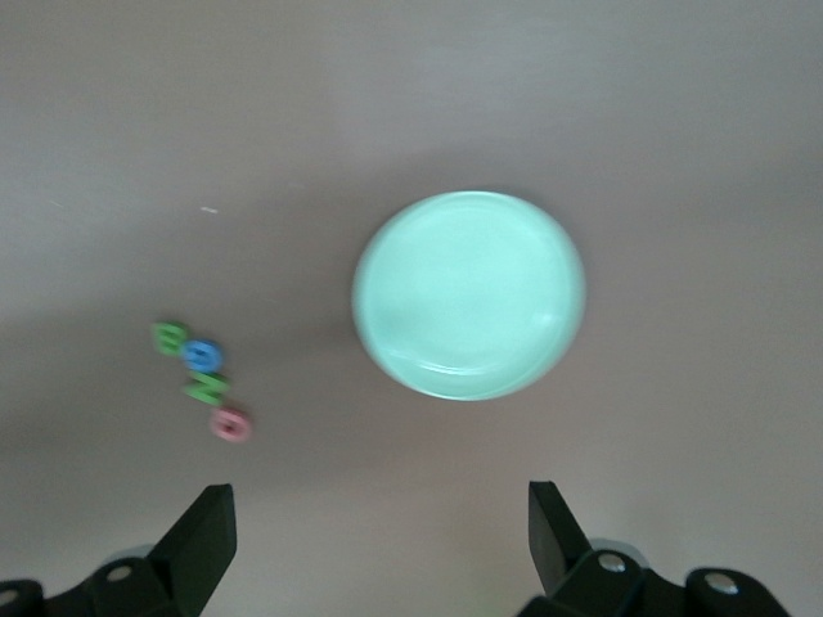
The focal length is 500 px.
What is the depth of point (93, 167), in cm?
42.8
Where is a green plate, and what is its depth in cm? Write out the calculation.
Position in the image: (470, 295)
Edges: (352, 296), (583, 296)
Span in pixels = 583 - 352 = 231 px
True span ≈ 21.3 cm
Depth = focal length × true span / span in pixels = 500 × 21.3 / 231 = 46.1 cm
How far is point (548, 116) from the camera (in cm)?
42.2
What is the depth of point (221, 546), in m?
0.140
